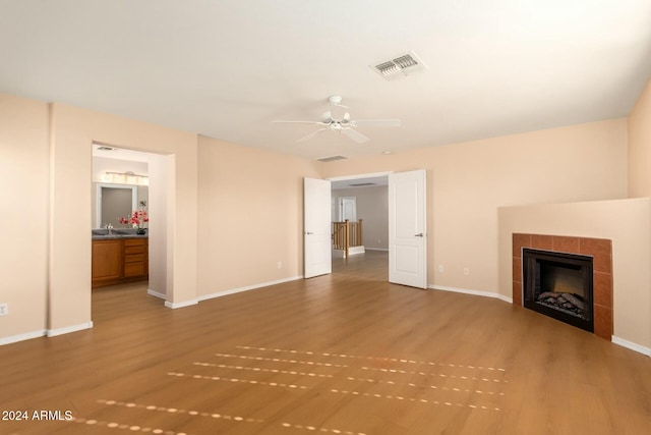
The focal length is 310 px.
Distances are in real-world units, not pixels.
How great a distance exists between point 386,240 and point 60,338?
976 cm

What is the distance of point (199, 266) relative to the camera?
477cm

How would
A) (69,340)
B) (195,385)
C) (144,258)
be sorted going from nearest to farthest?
(195,385) → (69,340) → (144,258)

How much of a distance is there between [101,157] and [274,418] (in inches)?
261

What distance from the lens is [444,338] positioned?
3.21 m

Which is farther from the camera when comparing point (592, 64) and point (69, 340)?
point (69, 340)

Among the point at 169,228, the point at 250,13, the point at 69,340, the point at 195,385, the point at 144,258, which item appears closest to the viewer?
the point at 250,13

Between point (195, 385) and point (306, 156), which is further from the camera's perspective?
point (306, 156)

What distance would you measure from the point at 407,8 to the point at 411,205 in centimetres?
397

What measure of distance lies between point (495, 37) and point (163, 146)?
158 inches

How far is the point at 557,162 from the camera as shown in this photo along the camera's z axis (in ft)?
14.3

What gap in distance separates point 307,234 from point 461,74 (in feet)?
14.1

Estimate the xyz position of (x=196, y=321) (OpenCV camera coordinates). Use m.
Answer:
(-1.57, 1.26, 3.78)

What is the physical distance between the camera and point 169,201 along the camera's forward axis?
4453mm

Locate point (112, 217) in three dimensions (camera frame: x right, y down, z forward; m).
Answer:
(-4.53, 0.00, 6.60)

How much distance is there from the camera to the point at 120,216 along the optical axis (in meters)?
6.70

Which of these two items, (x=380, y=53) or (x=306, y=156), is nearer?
(x=380, y=53)

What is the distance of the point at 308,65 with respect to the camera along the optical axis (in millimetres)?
2602

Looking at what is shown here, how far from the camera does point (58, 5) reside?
1.88 m

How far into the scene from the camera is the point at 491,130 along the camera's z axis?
177 inches

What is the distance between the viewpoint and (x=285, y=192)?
619 cm

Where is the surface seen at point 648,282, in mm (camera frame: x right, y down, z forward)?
(2954, 595, 2840)

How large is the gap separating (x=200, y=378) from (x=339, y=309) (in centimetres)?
217
